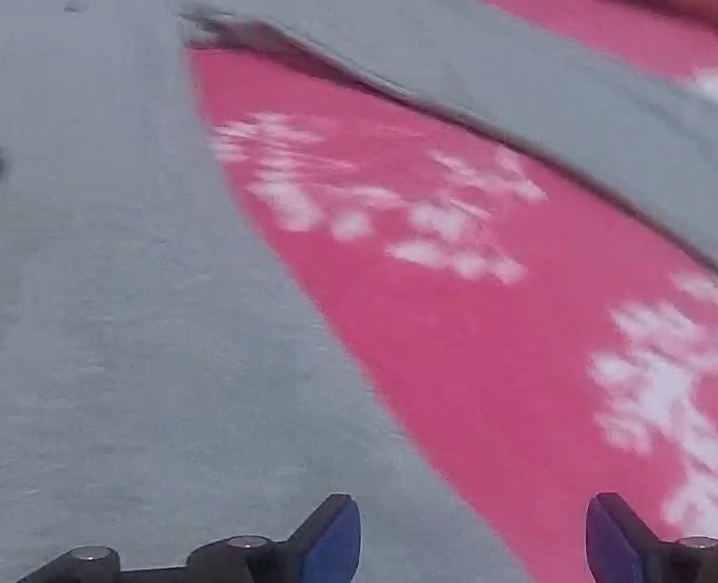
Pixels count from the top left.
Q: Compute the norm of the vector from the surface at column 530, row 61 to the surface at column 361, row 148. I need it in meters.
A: 0.187 m
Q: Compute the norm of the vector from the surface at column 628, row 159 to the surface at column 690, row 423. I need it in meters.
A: 0.197 m
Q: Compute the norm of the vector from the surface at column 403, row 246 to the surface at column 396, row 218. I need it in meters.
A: 0.023 m
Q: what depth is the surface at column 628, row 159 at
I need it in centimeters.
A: 38.9 cm
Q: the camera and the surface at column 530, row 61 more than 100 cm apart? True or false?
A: false
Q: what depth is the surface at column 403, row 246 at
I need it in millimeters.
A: 320 mm
